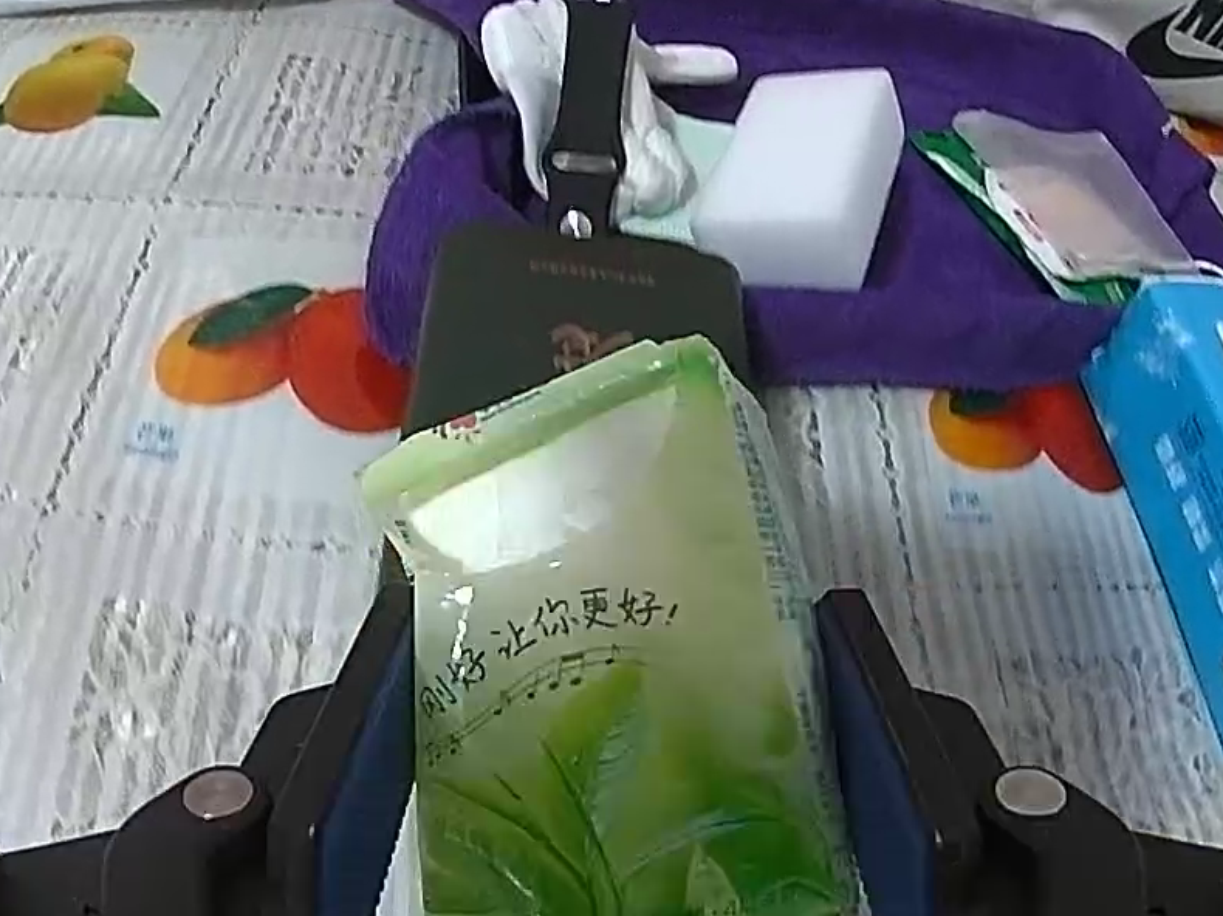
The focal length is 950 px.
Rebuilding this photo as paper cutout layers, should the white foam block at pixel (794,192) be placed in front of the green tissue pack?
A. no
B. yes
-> A
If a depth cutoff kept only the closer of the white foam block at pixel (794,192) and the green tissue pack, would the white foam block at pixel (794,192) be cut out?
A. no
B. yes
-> B
